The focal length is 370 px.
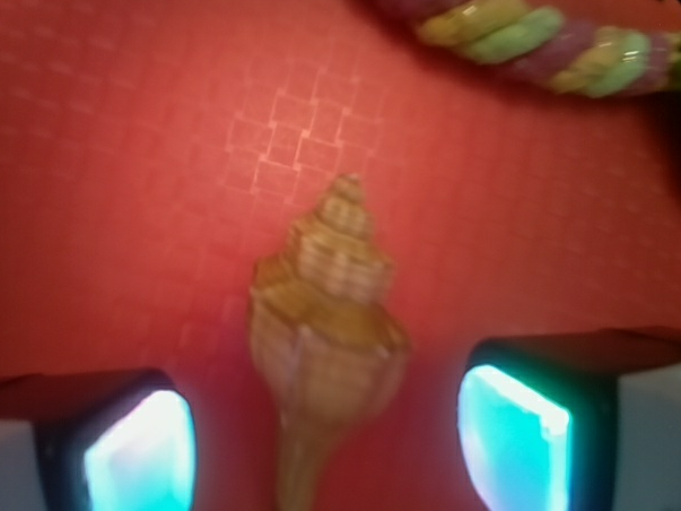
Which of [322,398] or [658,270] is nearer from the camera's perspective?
[322,398]

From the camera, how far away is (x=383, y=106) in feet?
0.303

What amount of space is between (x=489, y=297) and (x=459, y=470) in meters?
0.047

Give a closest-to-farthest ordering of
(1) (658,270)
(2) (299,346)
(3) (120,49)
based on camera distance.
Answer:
1. (2) (299,346)
2. (3) (120,49)
3. (1) (658,270)

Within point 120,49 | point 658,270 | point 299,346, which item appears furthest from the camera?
point 658,270

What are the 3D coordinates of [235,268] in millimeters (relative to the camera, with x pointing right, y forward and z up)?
(-24, 86, -3)

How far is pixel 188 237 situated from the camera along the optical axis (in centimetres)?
8.4

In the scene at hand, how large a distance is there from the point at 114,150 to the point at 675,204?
6.13 inches

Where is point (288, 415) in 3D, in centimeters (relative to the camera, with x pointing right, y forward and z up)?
(-1.0, 7.0, -3.1)

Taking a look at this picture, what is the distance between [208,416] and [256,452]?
15 mm

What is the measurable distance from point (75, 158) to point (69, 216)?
0.013 m

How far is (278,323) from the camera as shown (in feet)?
0.212

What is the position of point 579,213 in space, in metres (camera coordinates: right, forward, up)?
(0.065, 0.100, 0.012)

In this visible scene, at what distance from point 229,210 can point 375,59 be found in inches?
2.05

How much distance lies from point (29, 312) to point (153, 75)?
0.062 m

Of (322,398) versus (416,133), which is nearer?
(322,398)

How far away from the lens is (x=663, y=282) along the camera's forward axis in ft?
0.346

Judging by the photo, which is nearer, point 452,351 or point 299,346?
point 299,346

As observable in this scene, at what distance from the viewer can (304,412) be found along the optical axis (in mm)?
68

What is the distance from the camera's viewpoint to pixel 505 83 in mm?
98

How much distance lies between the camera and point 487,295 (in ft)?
0.313

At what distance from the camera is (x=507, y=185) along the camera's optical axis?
0.318 ft

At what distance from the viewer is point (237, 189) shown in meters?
0.087
